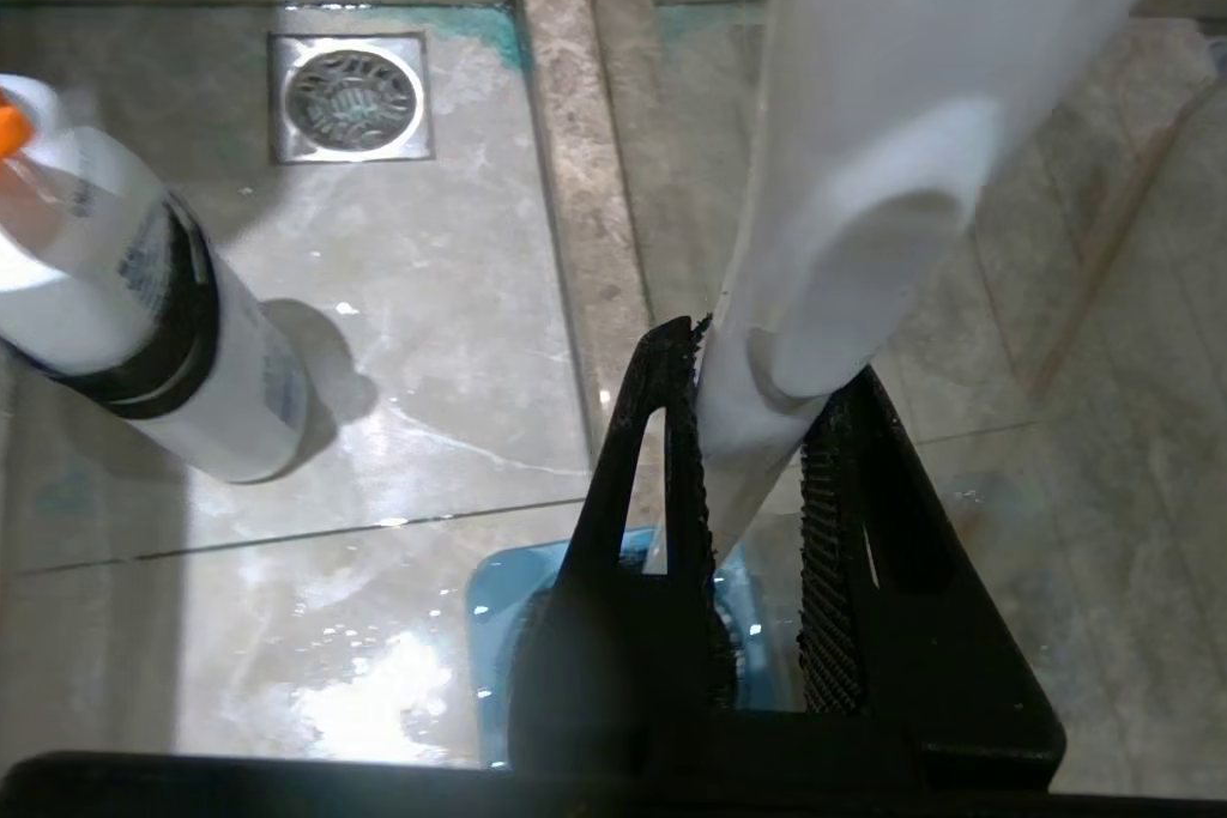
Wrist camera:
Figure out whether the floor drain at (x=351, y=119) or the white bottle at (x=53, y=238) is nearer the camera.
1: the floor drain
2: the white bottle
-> 2
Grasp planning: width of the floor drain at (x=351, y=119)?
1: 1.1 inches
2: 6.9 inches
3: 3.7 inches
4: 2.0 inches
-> 3
